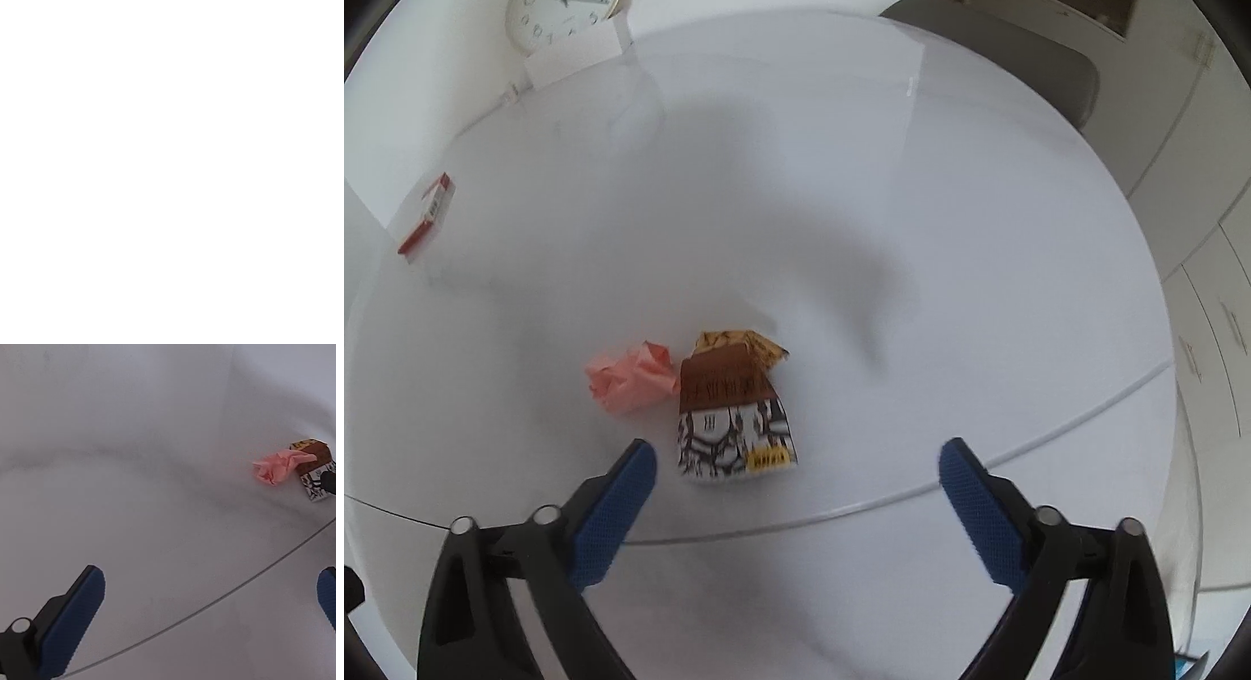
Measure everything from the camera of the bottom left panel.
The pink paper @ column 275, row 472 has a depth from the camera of two hundred twenty-four millimetres.
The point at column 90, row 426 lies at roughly two hundred seventy-four millimetres from the camera.
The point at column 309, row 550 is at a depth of two hundred thirteen millimetres.
